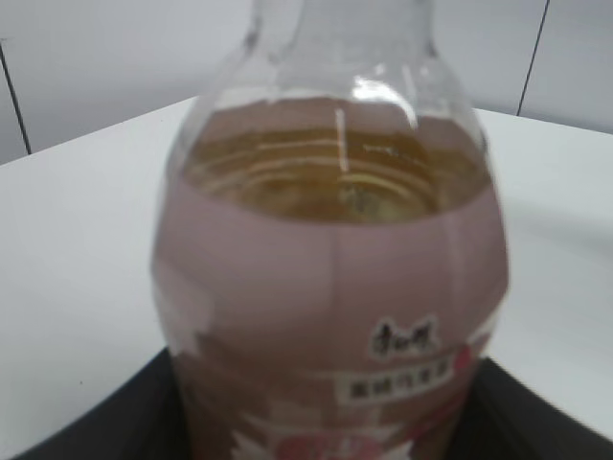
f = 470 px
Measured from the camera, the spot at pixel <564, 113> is 20.7 inches away.
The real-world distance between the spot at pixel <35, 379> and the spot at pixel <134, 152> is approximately 8.0 inches.
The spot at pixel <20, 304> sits 8.0 inches from the camera.
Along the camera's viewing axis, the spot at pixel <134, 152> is 13.6 inches out.
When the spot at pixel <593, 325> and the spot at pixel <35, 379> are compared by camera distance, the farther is the spot at pixel <593, 325>.
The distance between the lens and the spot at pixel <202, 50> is 21.6 inches.
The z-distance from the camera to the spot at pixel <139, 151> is 13.7 inches.
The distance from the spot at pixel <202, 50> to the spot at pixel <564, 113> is 16.4 inches.
